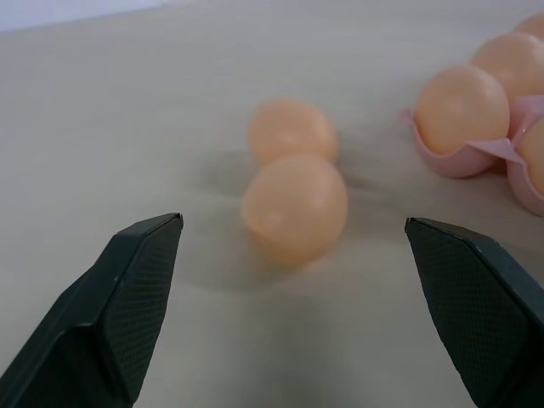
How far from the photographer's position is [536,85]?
16.1 cm

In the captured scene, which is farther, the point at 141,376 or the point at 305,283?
the point at 305,283

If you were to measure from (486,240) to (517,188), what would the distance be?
90 millimetres

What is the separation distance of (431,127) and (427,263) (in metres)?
0.10

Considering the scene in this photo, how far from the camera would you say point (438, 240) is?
3.33 inches

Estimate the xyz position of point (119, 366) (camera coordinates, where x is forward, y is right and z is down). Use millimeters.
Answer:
(62, -28, 30)

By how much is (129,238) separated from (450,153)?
0.15 meters

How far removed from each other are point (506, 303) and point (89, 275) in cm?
7.9

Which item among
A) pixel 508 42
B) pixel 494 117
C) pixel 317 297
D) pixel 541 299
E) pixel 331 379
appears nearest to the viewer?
pixel 541 299

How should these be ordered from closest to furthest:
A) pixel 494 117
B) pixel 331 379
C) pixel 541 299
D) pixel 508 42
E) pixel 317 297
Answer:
pixel 541 299 → pixel 331 379 → pixel 317 297 → pixel 494 117 → pixel 508 42

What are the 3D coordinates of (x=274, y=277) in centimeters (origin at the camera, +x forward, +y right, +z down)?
(12.7, 0.1, 2.7)

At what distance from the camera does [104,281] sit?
0.06m

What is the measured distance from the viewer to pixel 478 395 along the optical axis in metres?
0.07

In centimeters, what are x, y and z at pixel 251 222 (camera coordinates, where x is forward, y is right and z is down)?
(12.9, -0.8, 0.6)

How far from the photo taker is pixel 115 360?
6.1 cm

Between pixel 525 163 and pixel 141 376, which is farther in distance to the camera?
pixel 525 163

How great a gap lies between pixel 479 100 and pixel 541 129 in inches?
1.08

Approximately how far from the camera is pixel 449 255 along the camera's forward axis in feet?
0.26

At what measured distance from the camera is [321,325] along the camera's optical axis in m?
0.11

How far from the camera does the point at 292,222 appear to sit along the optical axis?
0.399 feet

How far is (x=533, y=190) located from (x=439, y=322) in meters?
0.09

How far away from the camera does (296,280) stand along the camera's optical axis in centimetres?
12.5

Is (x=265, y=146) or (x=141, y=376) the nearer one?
(x=141, y=376)
